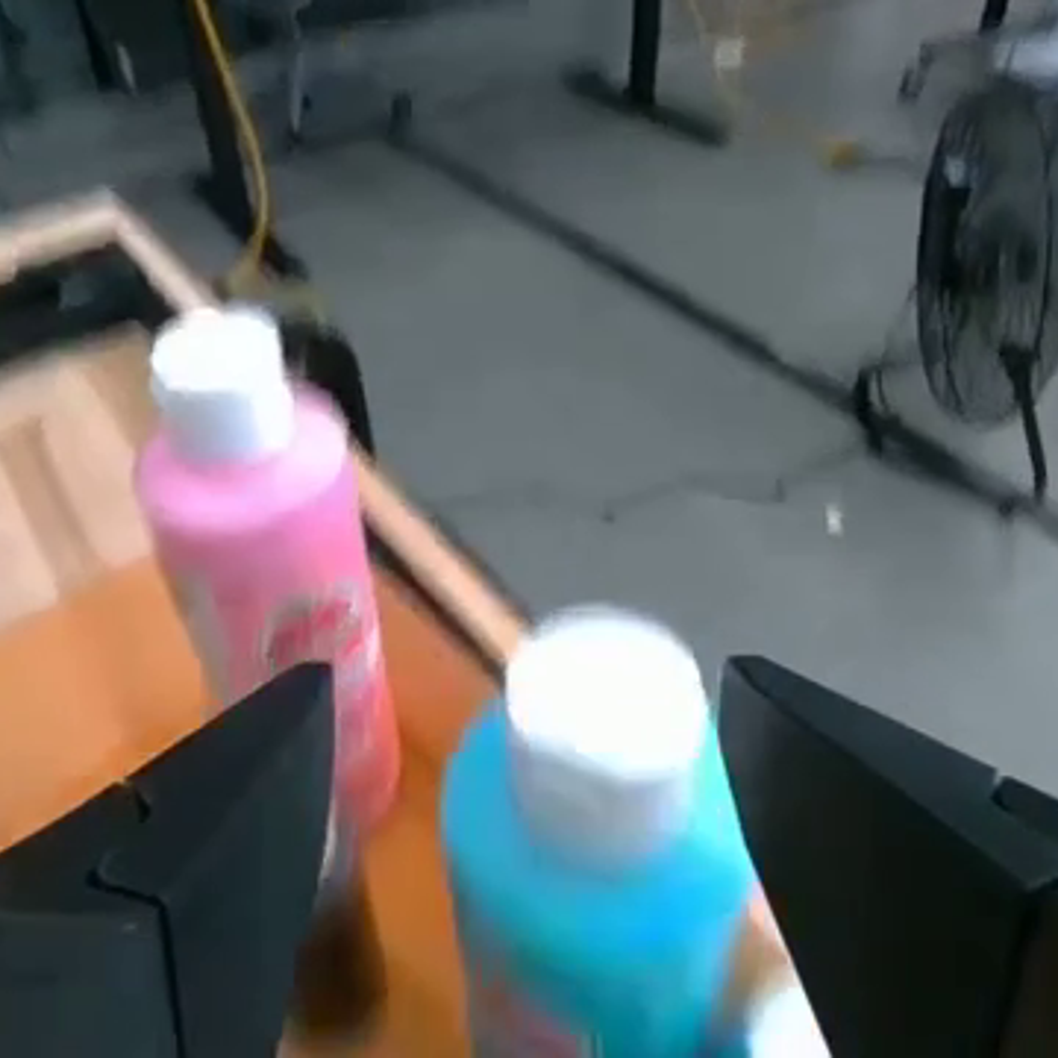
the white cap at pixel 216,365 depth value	19.5 centimeters
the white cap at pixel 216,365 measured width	2.7 centimeters
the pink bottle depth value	20.3 centimeters
